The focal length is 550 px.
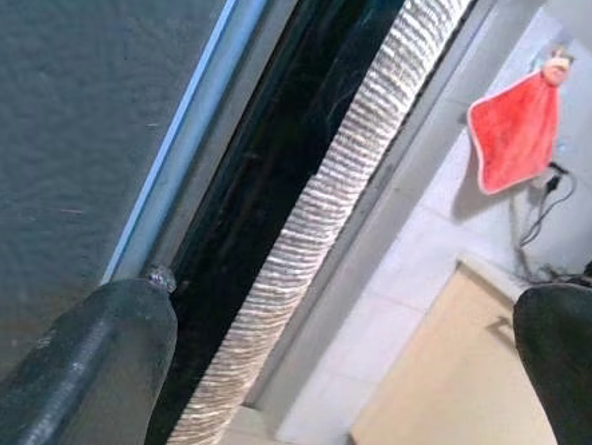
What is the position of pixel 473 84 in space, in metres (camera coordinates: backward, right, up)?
(-1.090, 0.359, 0.277)

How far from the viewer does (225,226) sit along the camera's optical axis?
0.317 feet

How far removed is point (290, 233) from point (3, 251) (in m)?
0.054

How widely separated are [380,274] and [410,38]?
43.32 inches

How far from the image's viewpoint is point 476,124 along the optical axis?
1.081 metres

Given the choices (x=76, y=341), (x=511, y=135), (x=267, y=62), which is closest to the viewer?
(x=76, y=341)

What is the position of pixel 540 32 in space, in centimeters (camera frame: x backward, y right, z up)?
(-104.5, 47.3, 36.6)

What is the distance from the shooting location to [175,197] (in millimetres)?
100

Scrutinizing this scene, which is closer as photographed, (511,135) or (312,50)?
(312,50)

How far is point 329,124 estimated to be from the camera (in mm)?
92

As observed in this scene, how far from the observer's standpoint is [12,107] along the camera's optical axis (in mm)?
98

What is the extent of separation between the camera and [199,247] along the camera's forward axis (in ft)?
0.322

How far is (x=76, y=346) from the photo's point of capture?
0.068m

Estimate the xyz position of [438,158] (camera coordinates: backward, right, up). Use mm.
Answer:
(-1113, 296, 131)

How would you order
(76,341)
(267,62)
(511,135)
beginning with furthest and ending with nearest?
(511,135) > (267,62) > (76,341)

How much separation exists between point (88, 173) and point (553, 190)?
48.03 inches

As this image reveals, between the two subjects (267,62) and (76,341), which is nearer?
(76,341)

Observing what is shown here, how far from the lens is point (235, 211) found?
0.315 feet

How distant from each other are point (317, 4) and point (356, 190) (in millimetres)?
35

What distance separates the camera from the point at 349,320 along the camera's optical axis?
47.31 inches

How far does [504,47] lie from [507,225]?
375 millimetres

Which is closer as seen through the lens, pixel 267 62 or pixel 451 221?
pixel 267 62
